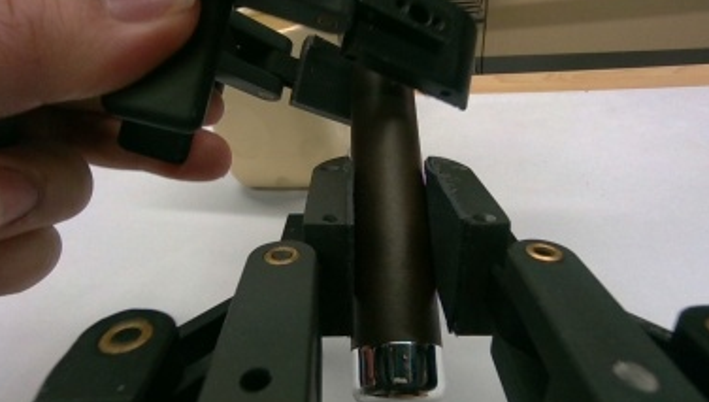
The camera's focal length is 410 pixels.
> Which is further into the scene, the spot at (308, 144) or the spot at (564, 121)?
the spot at (564, 121)
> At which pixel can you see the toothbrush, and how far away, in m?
I can't answer that: there isn't a toothbrush in the photo.
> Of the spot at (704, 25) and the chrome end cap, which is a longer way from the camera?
the spot at (704, 25)
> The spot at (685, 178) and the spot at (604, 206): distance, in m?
0.059 metres
